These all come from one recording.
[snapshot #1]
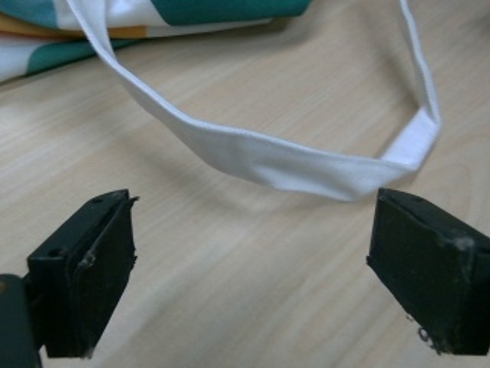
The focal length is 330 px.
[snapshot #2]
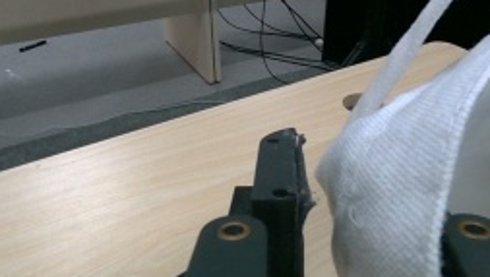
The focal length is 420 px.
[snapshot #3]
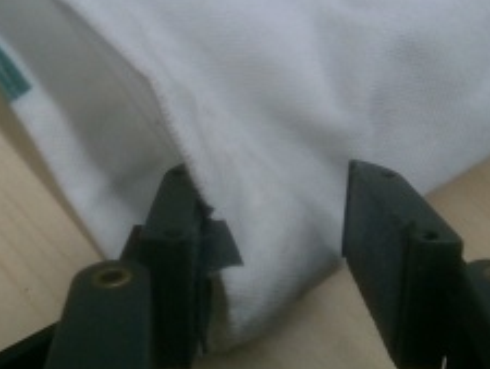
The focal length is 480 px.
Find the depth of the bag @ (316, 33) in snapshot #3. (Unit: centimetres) Looks like 13.8 centimetres.
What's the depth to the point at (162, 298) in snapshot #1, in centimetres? It's 12.6 centimetres away.
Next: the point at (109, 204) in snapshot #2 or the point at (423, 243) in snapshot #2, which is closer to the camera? Going with the point at (423, 243) in snapshot #2.
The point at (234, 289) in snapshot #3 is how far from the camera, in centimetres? Approximately 9.2 centimetres.
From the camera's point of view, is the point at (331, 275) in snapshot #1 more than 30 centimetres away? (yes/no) no
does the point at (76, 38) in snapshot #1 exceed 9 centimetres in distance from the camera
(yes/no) yes
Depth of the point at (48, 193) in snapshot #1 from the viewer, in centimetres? The depth is 14.5 centimetres.
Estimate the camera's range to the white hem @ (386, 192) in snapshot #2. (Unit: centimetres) It's roughly 7.6 centimetres from the lens.
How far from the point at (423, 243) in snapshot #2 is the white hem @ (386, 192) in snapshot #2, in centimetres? Best guess: 1.2 centimetres.
